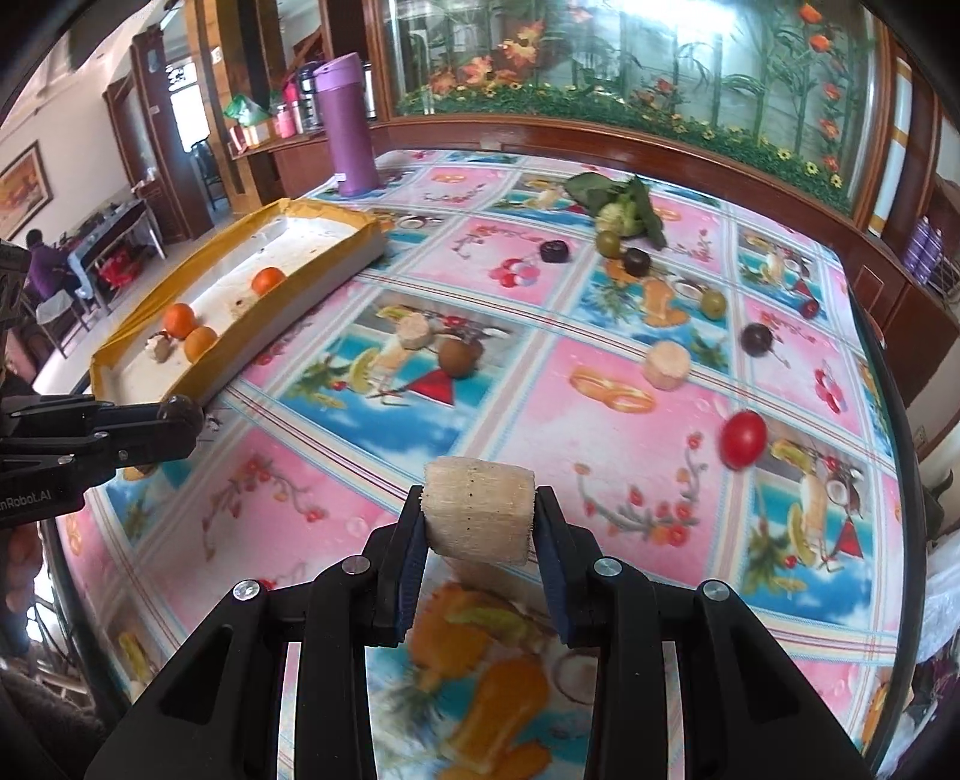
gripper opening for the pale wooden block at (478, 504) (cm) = 3
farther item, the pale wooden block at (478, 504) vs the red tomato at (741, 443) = red tomato
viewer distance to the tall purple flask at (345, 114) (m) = 0.37
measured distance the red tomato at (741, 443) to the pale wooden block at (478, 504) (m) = 0.15
